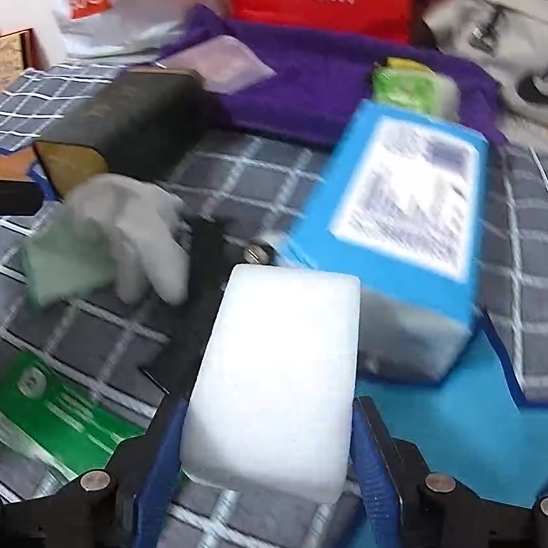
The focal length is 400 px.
Which is the more compact object in reality, the white sponge block @ (272, 399) or the blue tissue box @ (394, 214)? Format: JSON
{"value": "white sponge block"}
How does the white sponge block @ (272, 399) compare with the blue tissue box @ (394, 214) in distance from the camera? Answer farther or closer. Format: JSON
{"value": "closer"}
In camera terms, the target is the white sponge block @ (272, 399): what left/right, up/down and forward/back move should the green tissue pack @ (34, 411) make to get there? In cm, please. Count left and down and forward as positive. Format: JSON
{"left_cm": -12.6, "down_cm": -3.0, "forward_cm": -7.0}
To bring the blue tissue box @ (394, 214) to the white sponge block @ (272, 399), is the motion to the right or to the left in the image? Format: JSON
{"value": "left"}
